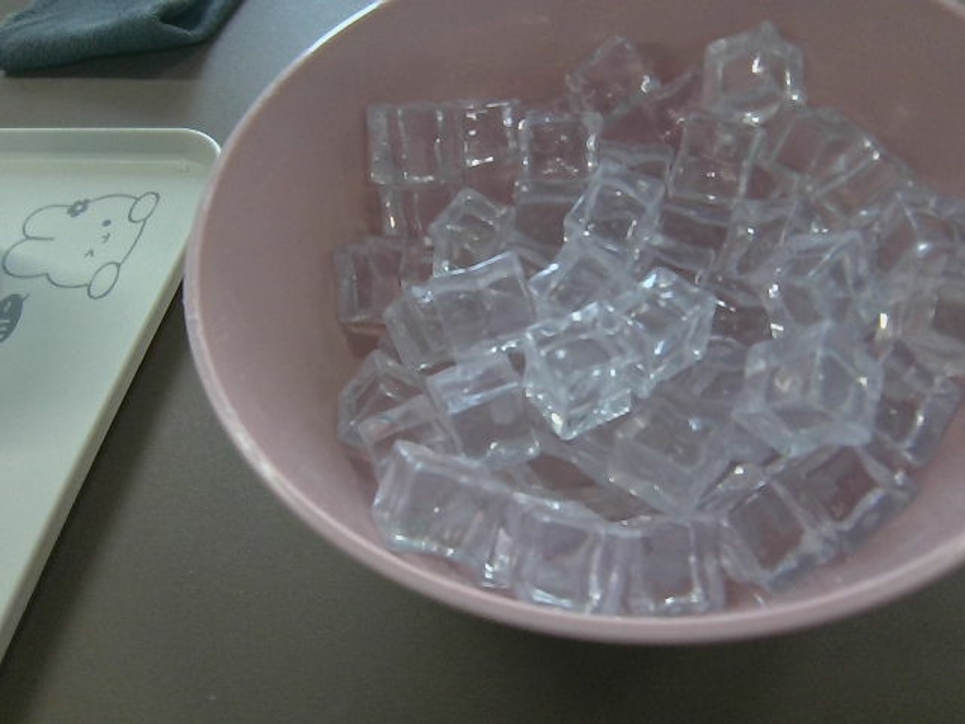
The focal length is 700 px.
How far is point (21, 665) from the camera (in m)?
0.215
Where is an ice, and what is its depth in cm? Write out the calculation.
Pixel: (751, 68)
Edges: (703, 73), (802, 73)
Size in pixels = 802 - 703 = 99 px
True size ≈ 2.8 cm
Depth = focal length × true size / size in pixels = 700 × 2.8 / 99 = 19.8 cm
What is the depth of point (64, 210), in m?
0.322
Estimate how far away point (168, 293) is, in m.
0.282
